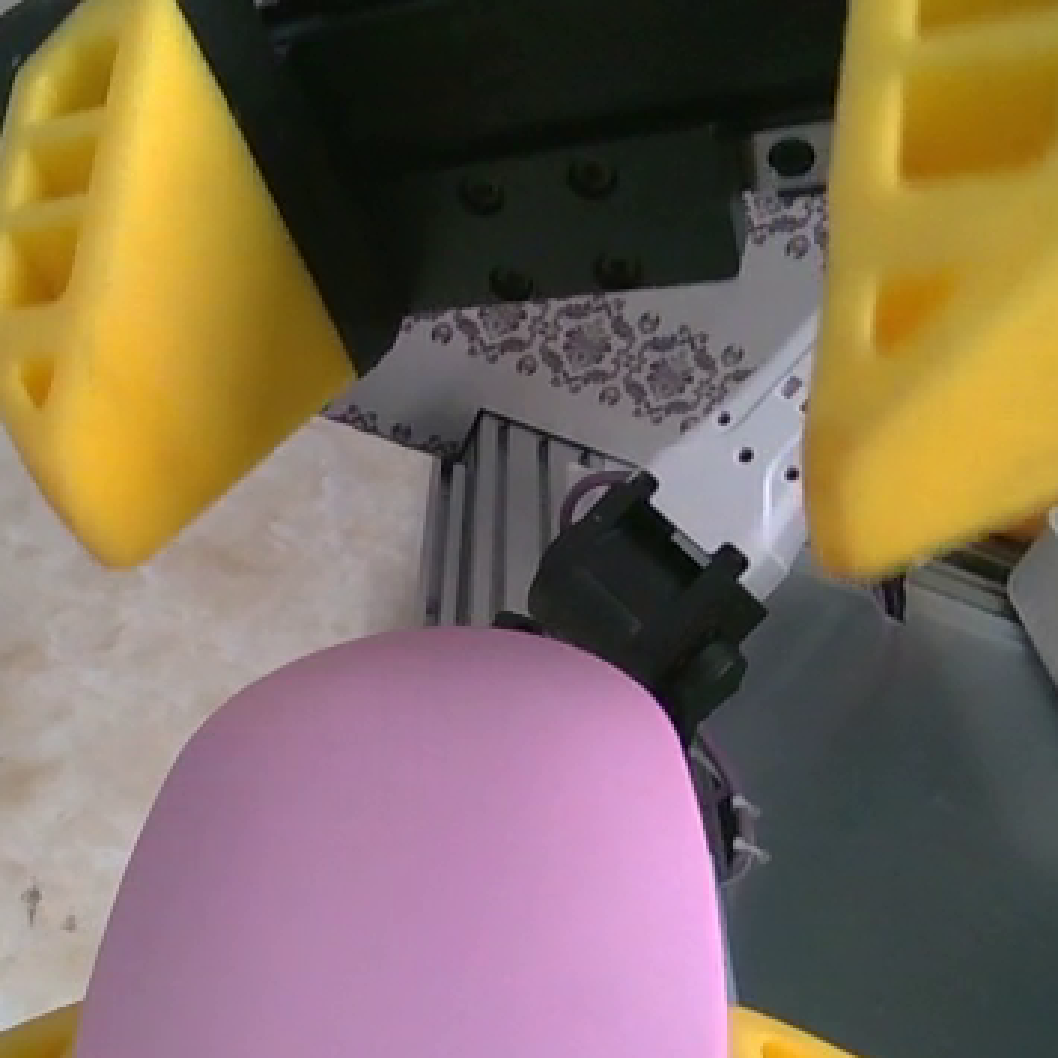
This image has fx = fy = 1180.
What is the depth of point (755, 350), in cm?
74.8
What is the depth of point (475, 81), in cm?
15.1
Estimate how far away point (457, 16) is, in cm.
14.5
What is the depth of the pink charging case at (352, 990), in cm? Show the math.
True size ≈ 3.8 cm
Edges: (90, 990), (722, 990)
Size in pixels = 722 − 90 = 632 px
Distance = focal length × true size ÷ size in pixels = 1180 × 3.8 ÷ 632 = 7.1 cm
